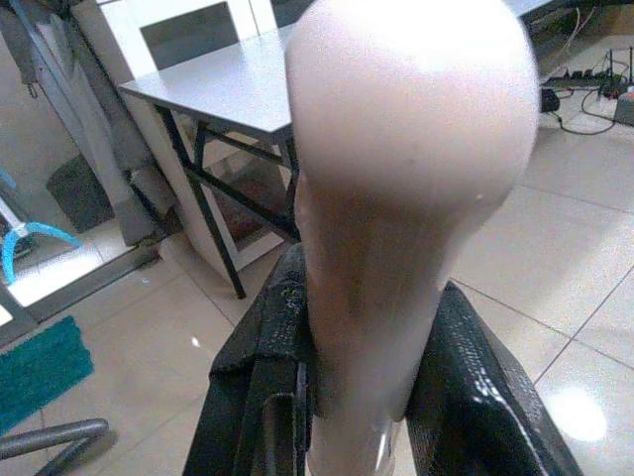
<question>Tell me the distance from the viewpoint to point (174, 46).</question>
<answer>approximately 94.0 cm</answer>
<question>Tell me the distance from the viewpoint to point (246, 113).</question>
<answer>approximately 50.6 cm</answer>
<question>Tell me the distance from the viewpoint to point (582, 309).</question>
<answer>approximately 94.8 cm</answer>
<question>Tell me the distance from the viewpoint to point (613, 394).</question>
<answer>approximately 80.1 cm</answer>
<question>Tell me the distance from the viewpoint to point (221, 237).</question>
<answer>approximately 110.5 cm</answer>
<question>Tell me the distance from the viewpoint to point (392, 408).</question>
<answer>approximately 7.1 cm</answer>
